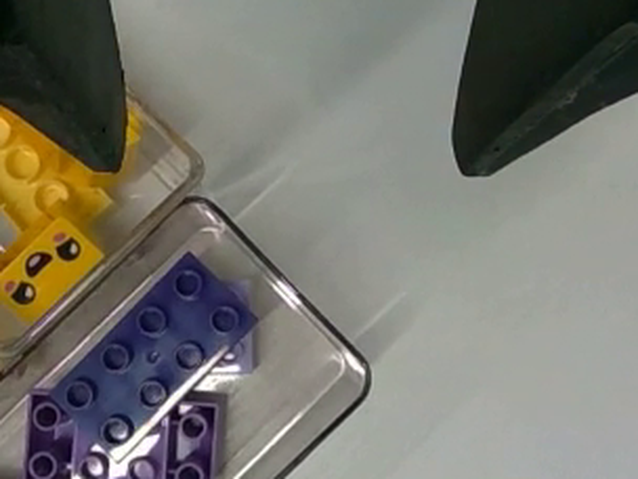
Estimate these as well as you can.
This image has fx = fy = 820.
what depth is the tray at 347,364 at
290 millimetres

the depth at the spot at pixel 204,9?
300 millimetres

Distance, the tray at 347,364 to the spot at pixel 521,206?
84 millimetres

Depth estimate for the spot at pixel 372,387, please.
290 millimetres

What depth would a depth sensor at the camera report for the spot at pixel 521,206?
298 millimetres

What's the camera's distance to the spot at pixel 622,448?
292 millimetres

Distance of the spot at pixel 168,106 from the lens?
296 millimetres

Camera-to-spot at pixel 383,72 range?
301 millimetres

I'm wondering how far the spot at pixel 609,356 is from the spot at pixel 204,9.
191 millimetres

